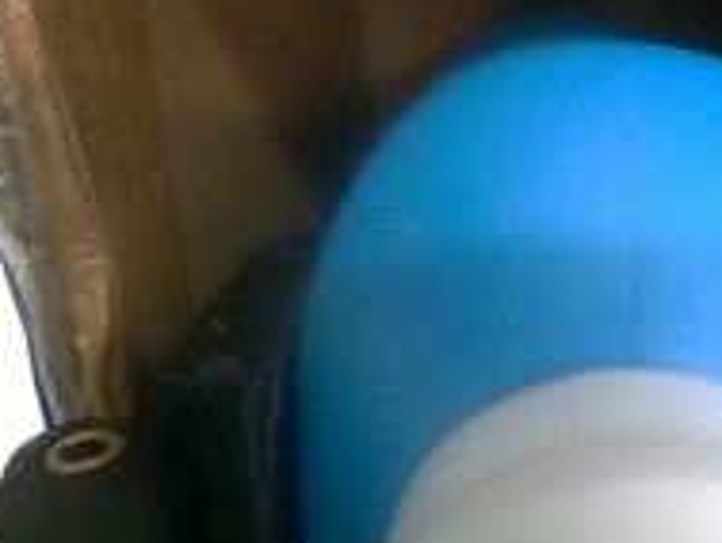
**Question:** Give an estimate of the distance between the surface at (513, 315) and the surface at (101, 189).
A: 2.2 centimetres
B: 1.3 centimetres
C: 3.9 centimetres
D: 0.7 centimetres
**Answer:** C

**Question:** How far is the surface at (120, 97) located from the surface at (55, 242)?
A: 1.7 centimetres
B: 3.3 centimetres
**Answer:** A

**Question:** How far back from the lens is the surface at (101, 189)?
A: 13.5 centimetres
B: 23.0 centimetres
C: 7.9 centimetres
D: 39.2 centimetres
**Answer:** C

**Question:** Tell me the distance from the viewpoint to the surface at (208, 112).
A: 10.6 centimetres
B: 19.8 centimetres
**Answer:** A

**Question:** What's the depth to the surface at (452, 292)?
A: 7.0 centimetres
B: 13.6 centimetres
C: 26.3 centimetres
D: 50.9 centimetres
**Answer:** A

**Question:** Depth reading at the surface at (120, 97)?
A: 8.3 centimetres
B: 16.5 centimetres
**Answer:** A

